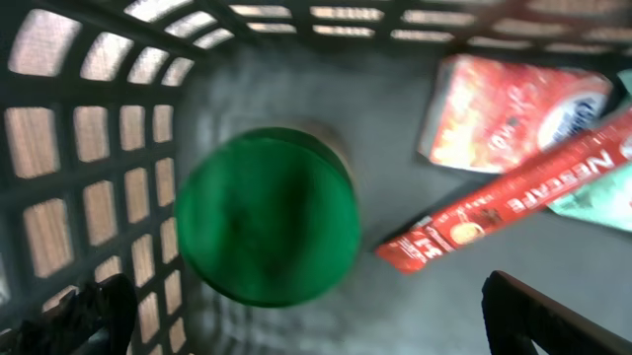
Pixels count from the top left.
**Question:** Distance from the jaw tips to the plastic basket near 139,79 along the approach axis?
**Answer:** 7.9 centimetres or so.

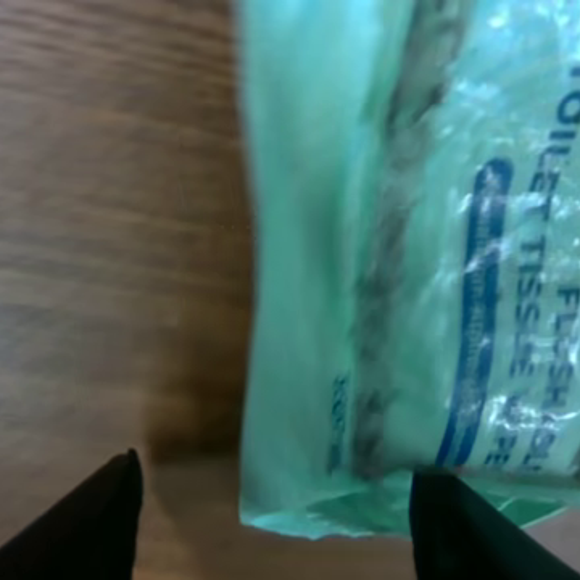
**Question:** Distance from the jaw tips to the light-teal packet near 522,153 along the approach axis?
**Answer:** 0.8 centimetres or so.

